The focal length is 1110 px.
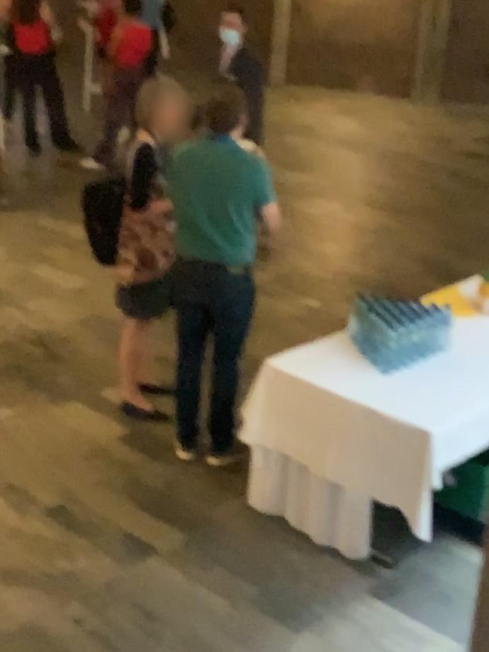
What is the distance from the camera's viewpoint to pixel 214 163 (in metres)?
4.86

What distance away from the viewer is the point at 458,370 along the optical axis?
4.72 metres

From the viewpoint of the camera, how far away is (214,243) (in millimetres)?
4936

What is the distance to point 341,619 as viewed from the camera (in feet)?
13.8

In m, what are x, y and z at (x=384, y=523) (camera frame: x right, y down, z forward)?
(0.59, 0.84, 4.70)

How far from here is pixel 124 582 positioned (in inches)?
170

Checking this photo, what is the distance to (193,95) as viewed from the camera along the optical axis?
496 centimetres

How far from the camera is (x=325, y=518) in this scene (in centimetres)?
466

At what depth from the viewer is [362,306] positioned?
16.2 feet

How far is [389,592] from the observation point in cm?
441
